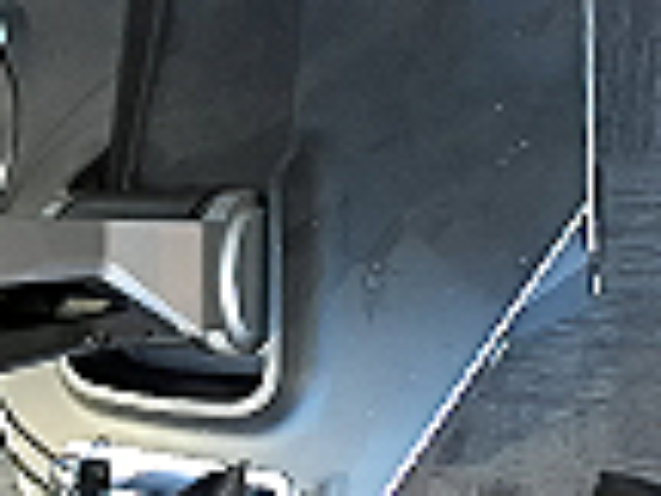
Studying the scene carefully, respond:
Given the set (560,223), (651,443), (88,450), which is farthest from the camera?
(651,443)

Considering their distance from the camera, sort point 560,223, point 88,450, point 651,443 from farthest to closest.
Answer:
point 651,443 > point 88,450 > point 560,223

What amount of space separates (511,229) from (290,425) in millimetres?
229

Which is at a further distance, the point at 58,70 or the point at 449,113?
the point at 58,70

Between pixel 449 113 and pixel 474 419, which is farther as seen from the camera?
pixel 474 419

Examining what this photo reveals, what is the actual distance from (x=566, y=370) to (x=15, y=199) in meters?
0.643

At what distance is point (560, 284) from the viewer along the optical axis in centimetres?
39.9

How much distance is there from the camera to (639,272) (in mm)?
618

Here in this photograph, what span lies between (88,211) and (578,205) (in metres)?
0.363

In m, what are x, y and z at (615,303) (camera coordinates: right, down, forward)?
(0.332, 0.064, 0.625)

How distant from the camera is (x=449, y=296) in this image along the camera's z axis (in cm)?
40.0

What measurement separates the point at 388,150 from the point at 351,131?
3.5 centimetres

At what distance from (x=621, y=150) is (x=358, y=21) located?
14.76 inches

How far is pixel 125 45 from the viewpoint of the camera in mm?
527

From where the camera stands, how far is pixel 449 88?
41.4 cm

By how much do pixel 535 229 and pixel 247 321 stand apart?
220 millimetres

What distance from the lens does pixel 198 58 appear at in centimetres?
53.4

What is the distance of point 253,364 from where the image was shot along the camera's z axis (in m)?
0.455

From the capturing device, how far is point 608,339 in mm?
626

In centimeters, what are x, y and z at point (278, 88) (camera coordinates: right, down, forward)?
(-4.9, -14.9, 49.8)

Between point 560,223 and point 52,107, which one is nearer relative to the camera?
point 560,223

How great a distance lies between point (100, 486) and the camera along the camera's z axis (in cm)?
47.5

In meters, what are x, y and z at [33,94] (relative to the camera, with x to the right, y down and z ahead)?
(-0.310, -0.160, 0.552)
